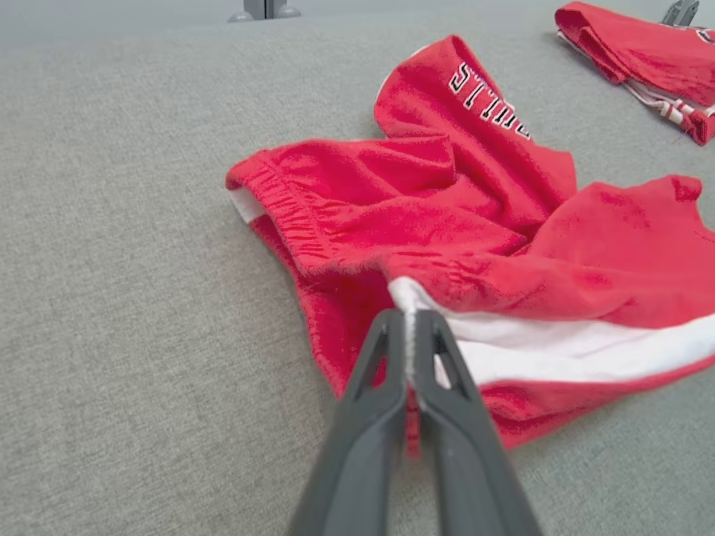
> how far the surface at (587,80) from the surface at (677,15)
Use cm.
98.2
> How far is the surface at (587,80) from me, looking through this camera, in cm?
42.2
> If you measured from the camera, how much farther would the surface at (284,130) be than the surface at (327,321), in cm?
11.7
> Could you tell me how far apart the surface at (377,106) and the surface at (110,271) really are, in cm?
17.3
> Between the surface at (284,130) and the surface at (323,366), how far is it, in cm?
17.7
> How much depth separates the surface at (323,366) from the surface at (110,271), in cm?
4.1
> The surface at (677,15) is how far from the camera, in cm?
109.8
